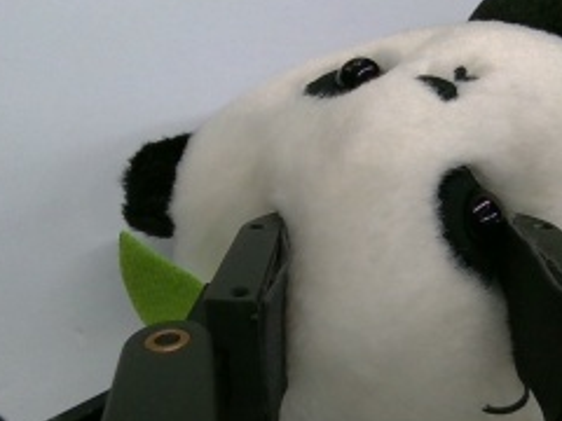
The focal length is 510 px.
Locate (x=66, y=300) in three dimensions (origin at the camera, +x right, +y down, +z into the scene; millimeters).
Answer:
(-63, 27, 159)

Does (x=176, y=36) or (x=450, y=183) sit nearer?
(x=450, y=183)

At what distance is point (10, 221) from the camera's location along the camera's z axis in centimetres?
16.8

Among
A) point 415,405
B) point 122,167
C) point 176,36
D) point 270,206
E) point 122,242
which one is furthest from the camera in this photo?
point 176,36

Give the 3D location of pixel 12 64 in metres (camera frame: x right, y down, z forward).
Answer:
(-0.096, -0.053, 0.201)

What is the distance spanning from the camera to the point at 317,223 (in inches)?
3.78

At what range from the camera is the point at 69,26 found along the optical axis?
8.56 inches

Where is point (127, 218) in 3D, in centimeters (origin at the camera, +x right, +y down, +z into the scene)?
(-5.0, 0.3, 17.7)

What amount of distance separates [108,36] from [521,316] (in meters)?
0.198

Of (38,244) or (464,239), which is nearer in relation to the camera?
(464,239)

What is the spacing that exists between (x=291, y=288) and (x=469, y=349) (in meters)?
0.035

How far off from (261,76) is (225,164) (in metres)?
0.116

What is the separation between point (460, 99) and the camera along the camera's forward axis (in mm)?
101

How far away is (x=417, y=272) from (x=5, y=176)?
14.3 cm

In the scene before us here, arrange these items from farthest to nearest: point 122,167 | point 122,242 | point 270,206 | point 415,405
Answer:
point 122,167
point 122,242
point 270,206
point 415,405

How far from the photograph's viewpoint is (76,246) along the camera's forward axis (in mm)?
169

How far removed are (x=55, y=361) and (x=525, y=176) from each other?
13.3 centimetres

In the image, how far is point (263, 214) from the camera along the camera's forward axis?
11.2cm

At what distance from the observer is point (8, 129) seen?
0.608ft

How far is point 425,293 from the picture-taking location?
0.088 m

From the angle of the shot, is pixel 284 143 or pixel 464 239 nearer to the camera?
pixel 464 239

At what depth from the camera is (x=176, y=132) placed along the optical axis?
0.667 feet

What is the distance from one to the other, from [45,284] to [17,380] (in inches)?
1.11
